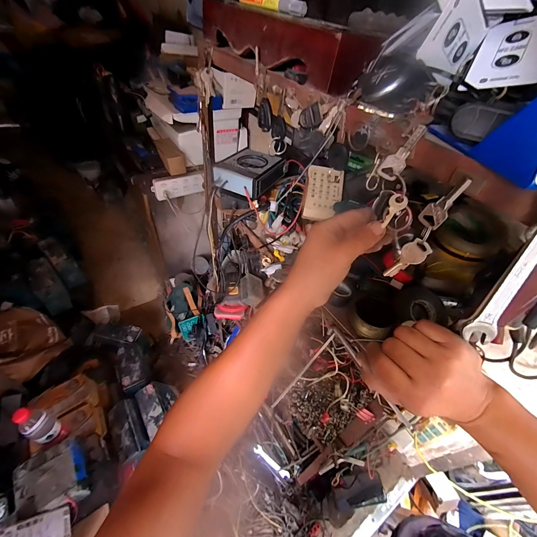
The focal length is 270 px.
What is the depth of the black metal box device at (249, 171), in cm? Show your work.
Edges: (212, 170), (286, 170)
True span ~ 16.1 cm
Apparent span = 286 - 212 = 74 px
Distance = focal length * true span / apparent span = 270 * 16.1 / 74 = 58.7 cm
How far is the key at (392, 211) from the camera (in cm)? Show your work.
Edges: (398, 193), (385, 227)
True span ~ 3.6 cm
Apparent span = sqrt((398 - 385)**2 + (227 - 193)**2) = 36 px
Distance = focal length * true span / apparent span = 270 * 3.6 / 36 = 27.0 cm
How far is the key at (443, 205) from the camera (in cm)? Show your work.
Edges: (470, 179), (423, 226)
True span ~ 5.8 cm
Apparent span = sqrt((470 - 423)**2 + (226 - 179)**2) = 66 px
Distance = focal length * true span / apparent span = 270 * 5.8 / 66 = 23.7 cm
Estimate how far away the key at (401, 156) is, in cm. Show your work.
Edges: (424, 125), (382, 178)
True span ~ 6.3 cm
Apparent span = sqrt((424 - 382)**2 + (178 - 125)**2) = 68 px
Distance = focal length * true span / apparent span = 270 * 6.3 / 68 = 25.0 cm
